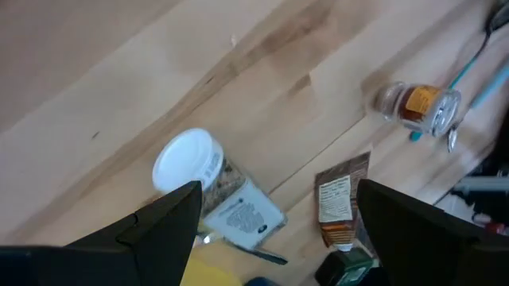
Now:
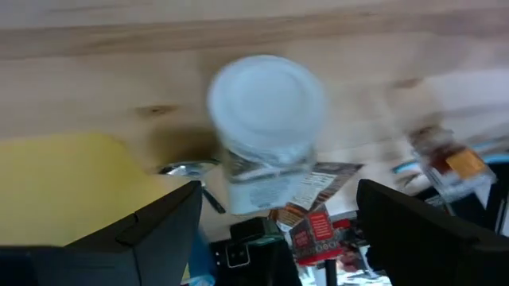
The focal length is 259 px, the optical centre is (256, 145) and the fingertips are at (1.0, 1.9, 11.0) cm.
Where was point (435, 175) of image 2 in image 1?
[415, 126]
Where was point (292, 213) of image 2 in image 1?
[340, 230]
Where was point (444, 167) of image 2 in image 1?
[412, 113]
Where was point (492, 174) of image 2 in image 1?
[451, 93]
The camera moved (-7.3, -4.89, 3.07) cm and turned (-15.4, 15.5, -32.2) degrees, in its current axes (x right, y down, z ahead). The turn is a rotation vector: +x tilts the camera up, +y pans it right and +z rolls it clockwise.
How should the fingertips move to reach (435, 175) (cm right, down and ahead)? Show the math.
Match in image 1: (415, 126)
Lens distortion: small
With the camera's turn undone = (415, 126) rotated by (15.4, -15.5, 32.2) degrees = (340, 126)
Parallax in x = 340 − 435 = -95 px
Pixels from centre = 340 − 256 = 84 px
Depth = (focal length × move right − pixels from centre × move ahead) / parallax = (259 × (-7.3) − 84 × 3.07) / (-95) = (-1890.7 − 257.88) / (-95) = -2148.58 / (-95) = 22.6 cm
Right of the camera ≈ 15.8 cm
Down from the camera ≈ 2.7 cm
From the fingertips = (right, down, depth) − fingertips = (15.8, 2.7, 22.6) − (1.0, 1.9, 11.0) = (14.8, 0.8, 11.6) cm
Is that point where the fingertips would close? no
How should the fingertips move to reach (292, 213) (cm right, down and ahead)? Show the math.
Match in image 1: (340, 230)
Lens distortion: small
With the camera's turn undone = (340, 230) rotated by (15.4, -15.5, 32.2) degrees = (233, 169)
Parallax in x = 233 − 292 = -59 px
Pixels from centre = 233 − 256 = -23 px
Depth = (focal length × move right − pixels from centre × move ahead) / parallax = (259 × (-7.3) − (-23) × 3.07) / (-59) = (-1890.7 − (-70.61)) / (-59) = -1820.09 / (-59) = 30.8 cm
Right of the camera = (x − centre x) × depth / focal length = (292 − 256) × 30.8 / 259 = 4.3 cm
Down from the camera = (y − centre y) × depth / focal length = (213 − 145) × 30.8 / 259 = 8.1 cm
From the fingertips = (right, down, depth) − fingertips = (4.3, 8.1, 30.8) − (1.0, 1.9, 11.0) = (3.3, 6.2, 19.8) cm
Is that point where the fingertips would close? no
